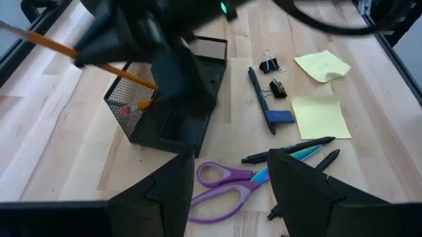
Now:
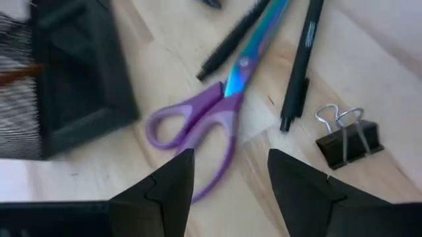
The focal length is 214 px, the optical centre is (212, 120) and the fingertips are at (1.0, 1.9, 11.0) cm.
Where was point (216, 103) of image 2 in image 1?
[243, 180]
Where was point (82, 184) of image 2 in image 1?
[142, 169]
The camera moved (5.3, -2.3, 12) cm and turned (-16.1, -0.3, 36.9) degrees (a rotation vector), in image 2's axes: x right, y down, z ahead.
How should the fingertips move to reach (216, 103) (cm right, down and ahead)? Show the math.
Same point in image 1: (243, 180)
Lens distortion: small
Without the rotation = (243, 180) rotated by (16.1, 0.3, -36.9) degrees = (254, 92)
Disparity in x = 254 − 216 = 38 px
Pixels from centre = 254 − 212 = 42 px
Depth = (focal length × move right − pixels from centre × move ahead) / disparity = (214 × 5.3 − 42 × 12) / 38 = (1134.2 − 504) / 38 = 630.2 / 38 = 16.6 cm
Right of the camera = (x − centre x) × depth / focal length = (216 − 212) × 16.6 / 214 = 0.3 cm
Down from the camera = (y − centre y) × depth / focal length = (103 − 120) × 16.6 / 214 = -1.3 cm
Offset = (right, down, depth) − fingertips = (0.3, -1.3, 16.6) − (1.0, 1.9, 11.0) = (-0.7, -3.2, 5.6) cm
If I closed now, would that point be between the fingertips? no
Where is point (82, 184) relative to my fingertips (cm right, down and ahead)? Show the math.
Same point in image 1: (142, 169)
Lens distortion: small
Without the rotation = (142, 169) rotated by (16.1, 0.3, -36.9) degrees = (170, 142)
Disparity in x = 170 − 82 = 88 px
Pixels from centre = 170 − 212 = -42 px
Depth = (focal length × move right − pixels from centre × move ahead) / disparity = (214 × 5.3 − (-42) × 12) / 88 = (1134.2 − (-504)) / 88 = 1638.2 / 88 = 18.6 cm
Right of the camera ≈ -11.5 cm
Down from the camera ≈ 5.6 cm
Offset = (right, down, depth) − fingertips = (-11.5, 5.6, 18.6) − (1.0, 1.9, 11.0) = (-12.5, 3.7, 7.6) cm
If I closed now, would that point be between the fingertips? no
